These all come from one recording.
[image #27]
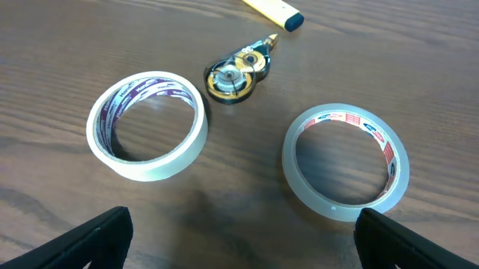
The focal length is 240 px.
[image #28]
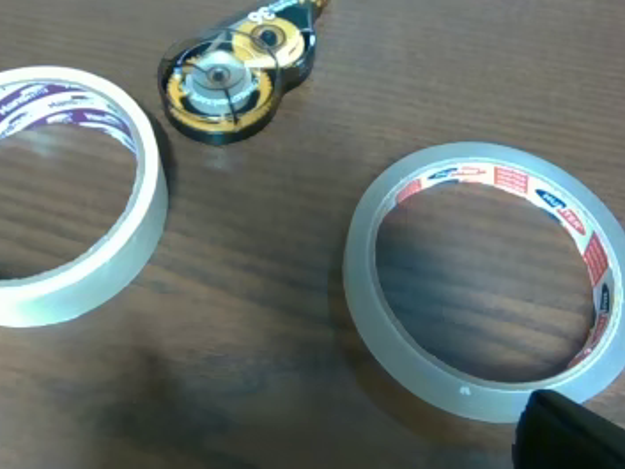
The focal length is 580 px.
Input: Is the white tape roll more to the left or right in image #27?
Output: left
